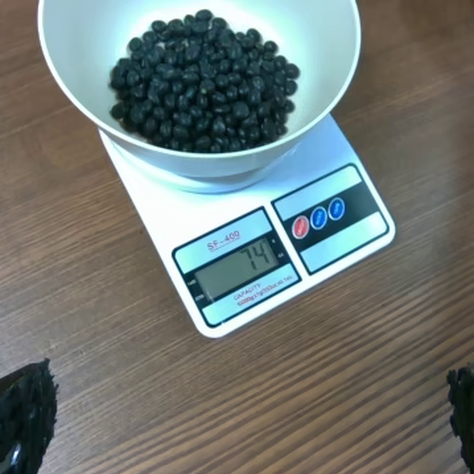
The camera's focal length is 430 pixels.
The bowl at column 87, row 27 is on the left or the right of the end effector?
left
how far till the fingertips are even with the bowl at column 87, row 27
about 8.2 in
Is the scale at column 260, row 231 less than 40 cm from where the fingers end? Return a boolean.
true
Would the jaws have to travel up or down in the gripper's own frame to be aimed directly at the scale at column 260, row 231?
down
